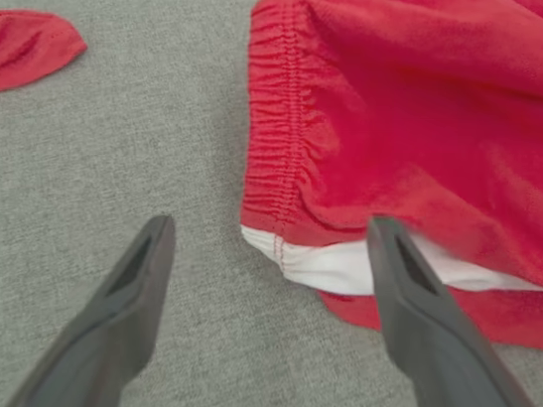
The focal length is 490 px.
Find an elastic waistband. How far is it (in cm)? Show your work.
Pixel: (278, 123)
Endpoints: (249, 113), (302, 115)
Size in the image = sqrt((302 - 249)^2 + (115 - 113)^2) = 53 px
True size: about 1.6 cm
Depth = focal length * true size / size in the image = 490 * 1.6 / 53 = 14.8 cm
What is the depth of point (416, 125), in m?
0.162
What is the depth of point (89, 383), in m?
0.069
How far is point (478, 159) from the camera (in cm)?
16.6
